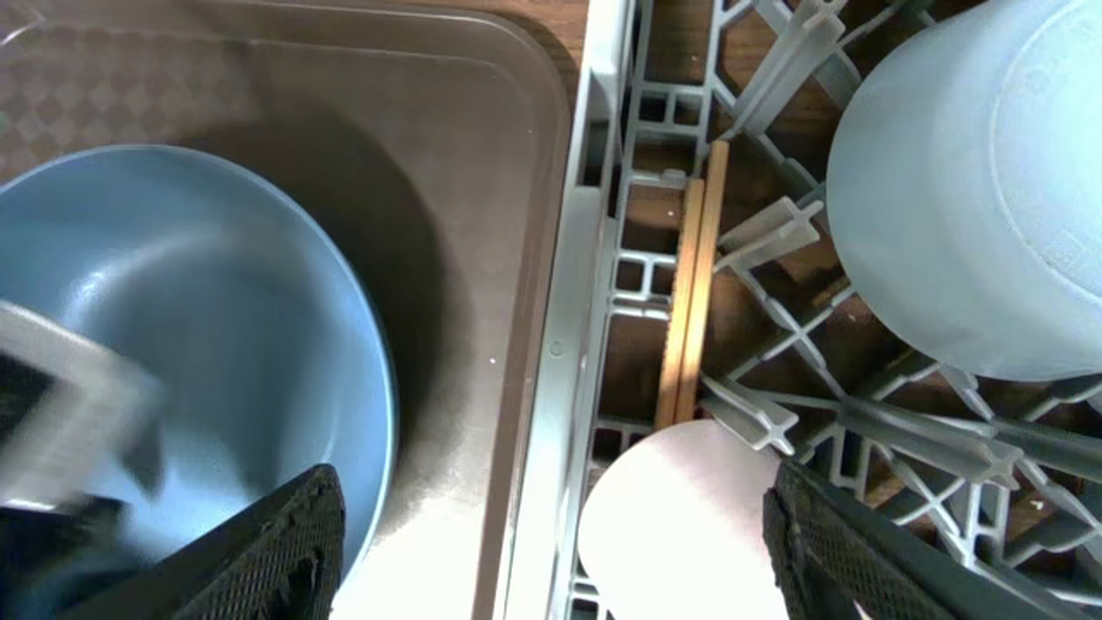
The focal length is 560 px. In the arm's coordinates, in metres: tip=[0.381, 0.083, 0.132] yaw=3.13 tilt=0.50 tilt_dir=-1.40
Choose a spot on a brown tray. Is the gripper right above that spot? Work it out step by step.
Brown tray: at (388, 105)
Where the gripper would land: (562, 462)
Error right in the picture ≈ -0.085 m
Error up in the picture ≈ 0.133 m
Picture right, in the arm's axes = (cos(yaw), sin(yaw)) = (cos(3.13), sin(3.13)) = (-1.000, 0.012)
Picture up, in the arm's axes = (-sin(yaw), cos(yaw)) = (-0.012, -1.000)
Move = error right × picture right + error up × picture up = -0.085 × (-1.000, 0.012) + 0.133 × (-0.012, -1.000) = (0.083, -0.134) m
Goal = tip + move = (0.381, 0.083) + (0.083, -0.134) = (0.464, -0.051) m
Distance to move = √(0.083² + (-0.134)²) = 0.158 m
Lined up (within 0.02 m)? 0.158 ≥ 0.02, so no
